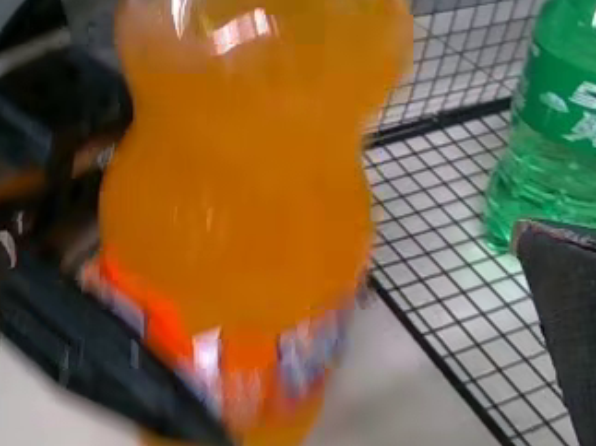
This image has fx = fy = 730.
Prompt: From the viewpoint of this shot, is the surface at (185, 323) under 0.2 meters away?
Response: Yes.

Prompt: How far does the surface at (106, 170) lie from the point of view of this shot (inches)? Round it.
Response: 6 inches.

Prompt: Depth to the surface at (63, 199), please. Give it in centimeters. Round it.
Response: 15 centimeters.

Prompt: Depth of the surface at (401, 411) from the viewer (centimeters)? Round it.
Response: 26 centimeters.

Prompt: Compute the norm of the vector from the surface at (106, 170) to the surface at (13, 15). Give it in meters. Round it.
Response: 0.04 meters.

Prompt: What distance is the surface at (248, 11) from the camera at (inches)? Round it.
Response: 4 inches.

